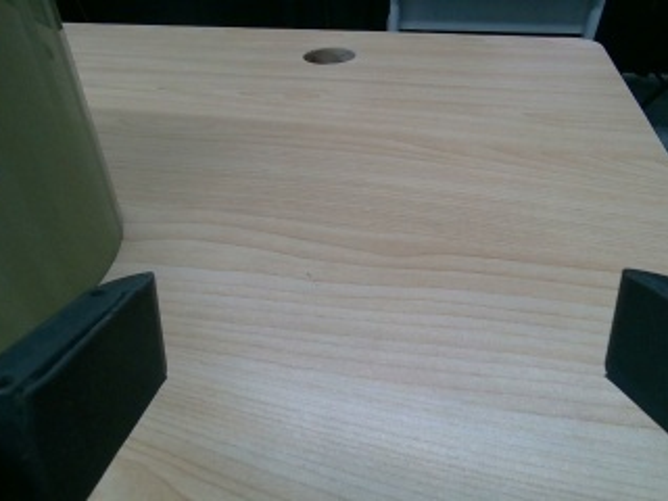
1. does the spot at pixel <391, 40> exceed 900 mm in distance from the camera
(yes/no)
No
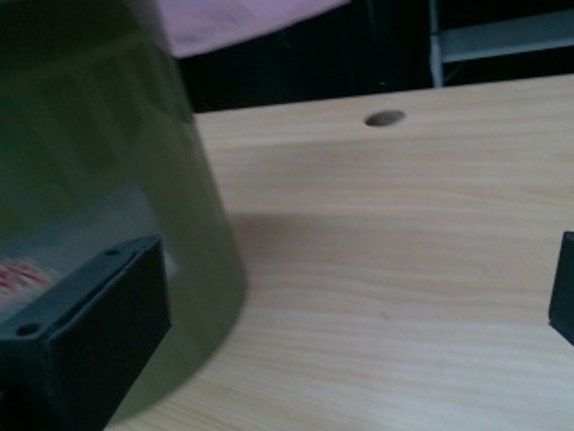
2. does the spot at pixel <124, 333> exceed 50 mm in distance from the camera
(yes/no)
Yes
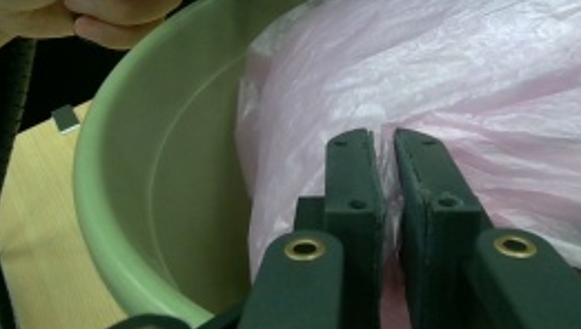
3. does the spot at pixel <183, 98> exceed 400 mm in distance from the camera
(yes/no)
No
